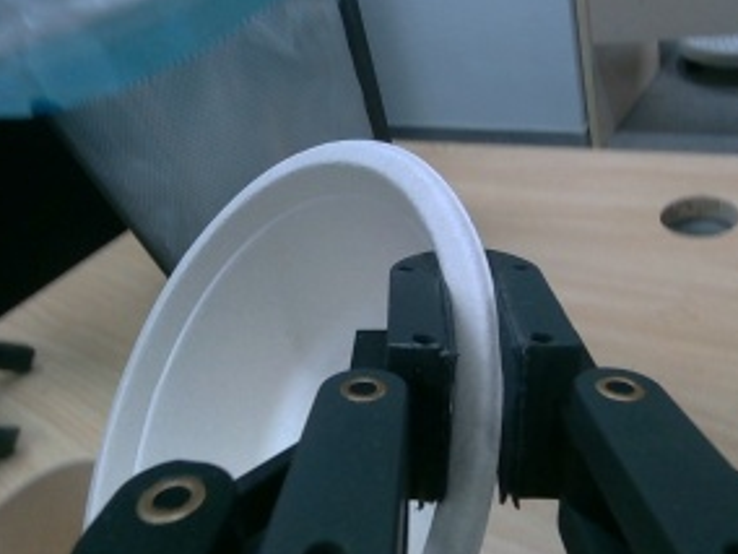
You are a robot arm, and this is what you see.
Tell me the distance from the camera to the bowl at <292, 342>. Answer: 20.2 cm
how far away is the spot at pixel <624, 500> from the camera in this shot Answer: 5.5 cm
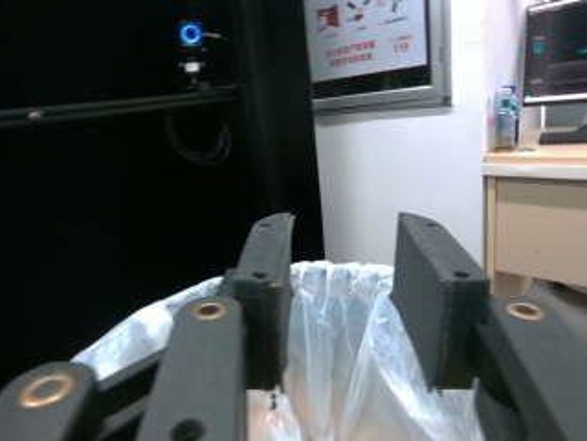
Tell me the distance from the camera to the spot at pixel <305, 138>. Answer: 146.0 cm
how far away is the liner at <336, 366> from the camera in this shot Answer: 30.4 cm
